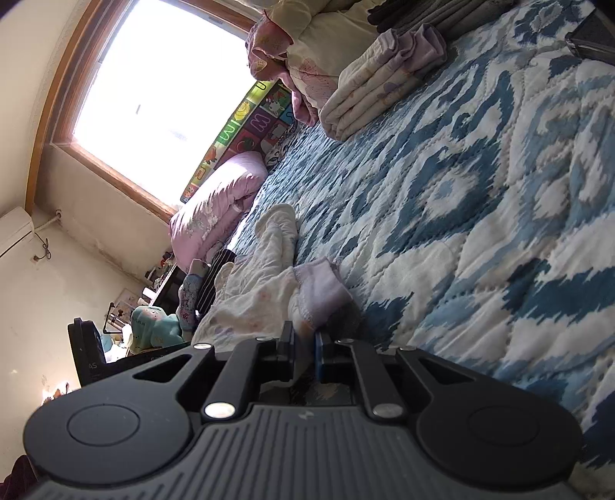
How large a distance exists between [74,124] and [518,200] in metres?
2.64

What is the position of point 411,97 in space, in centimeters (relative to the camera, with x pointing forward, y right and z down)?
(29.4, 13.2, -20.1)

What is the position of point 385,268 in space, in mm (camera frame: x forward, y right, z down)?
(158, 46, 5)

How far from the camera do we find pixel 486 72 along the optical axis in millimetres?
156

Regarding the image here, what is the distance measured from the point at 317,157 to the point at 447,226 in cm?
46.3

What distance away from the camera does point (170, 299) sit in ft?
6.81

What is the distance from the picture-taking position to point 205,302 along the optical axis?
0.65m

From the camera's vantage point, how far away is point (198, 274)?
0.68m

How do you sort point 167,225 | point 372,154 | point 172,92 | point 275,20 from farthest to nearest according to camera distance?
point 167,225
point 172,92
point 275,20
point 372,154

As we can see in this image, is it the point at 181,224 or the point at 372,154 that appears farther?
the point at 181,224

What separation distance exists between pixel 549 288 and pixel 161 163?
2186mm

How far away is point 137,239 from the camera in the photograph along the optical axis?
2077mm

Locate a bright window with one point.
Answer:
[165,89]

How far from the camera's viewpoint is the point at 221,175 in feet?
4.57

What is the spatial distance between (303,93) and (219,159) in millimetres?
982

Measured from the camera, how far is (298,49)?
682 millimetres

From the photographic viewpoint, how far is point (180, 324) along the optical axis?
65.0 cm

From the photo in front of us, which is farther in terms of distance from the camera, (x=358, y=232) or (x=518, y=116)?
(x=358, y=232)
